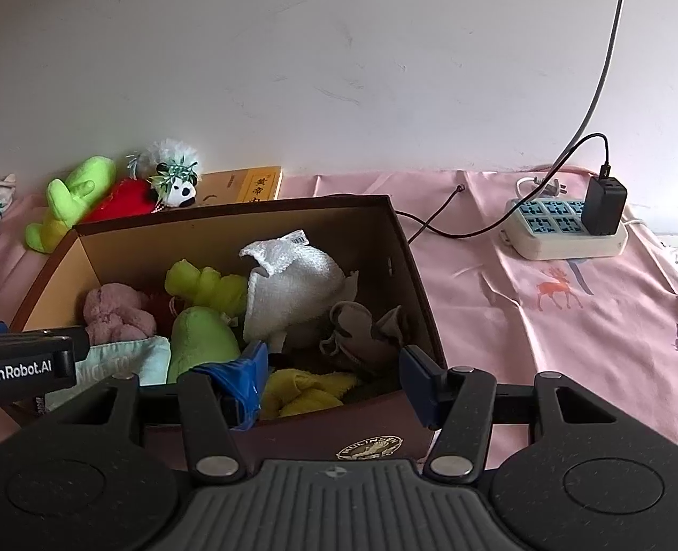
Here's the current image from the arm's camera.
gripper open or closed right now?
Open.
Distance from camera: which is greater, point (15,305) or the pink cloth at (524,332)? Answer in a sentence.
Of point (15,305) and the pink cloth at (524,332), the more distant from the viewpoint is point (15,305).
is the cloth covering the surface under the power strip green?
No, it's pink.
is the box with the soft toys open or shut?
The box is open at the top, with its contents showing.
